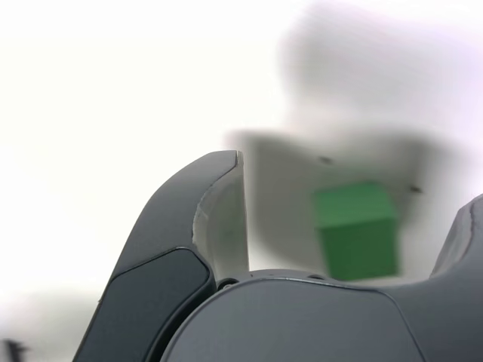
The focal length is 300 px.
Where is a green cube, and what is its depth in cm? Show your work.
Pixel: (356, 216)
Endpoints: (351, 184), (364, 278)
Size in pixels = sqrt((364 - 351)**2 + (278 - 184)**2) = 95 px
True size ~ 5.6 cm
Depth = focal length * true size / size in pixels = 300 * 5.6 / 95 = 17.7 cm
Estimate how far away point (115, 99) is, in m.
0.183
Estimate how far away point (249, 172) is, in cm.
19.2
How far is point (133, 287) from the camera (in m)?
0.067
